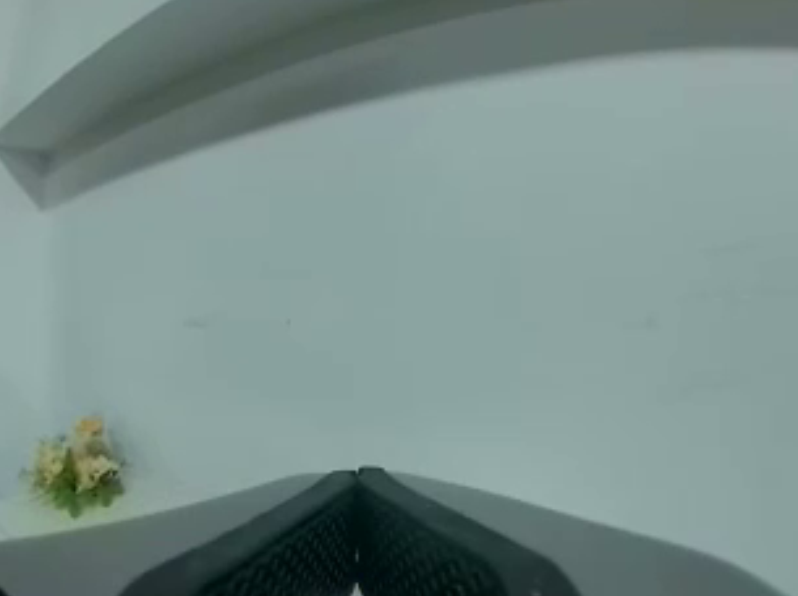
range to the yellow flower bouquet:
0.523 m.
